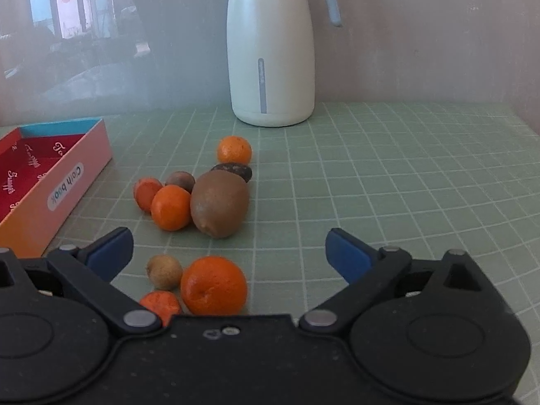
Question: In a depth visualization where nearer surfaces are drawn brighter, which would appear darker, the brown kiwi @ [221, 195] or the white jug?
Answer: The white jug.

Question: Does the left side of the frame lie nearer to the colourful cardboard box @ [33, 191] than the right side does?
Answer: Yes.

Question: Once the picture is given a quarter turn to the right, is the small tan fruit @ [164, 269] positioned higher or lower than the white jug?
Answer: Higher.

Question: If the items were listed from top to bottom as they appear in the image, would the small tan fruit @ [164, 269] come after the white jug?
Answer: Yes.

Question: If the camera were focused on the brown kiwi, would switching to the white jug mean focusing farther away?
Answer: Yes.

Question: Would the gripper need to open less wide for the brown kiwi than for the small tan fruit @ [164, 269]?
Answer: No.

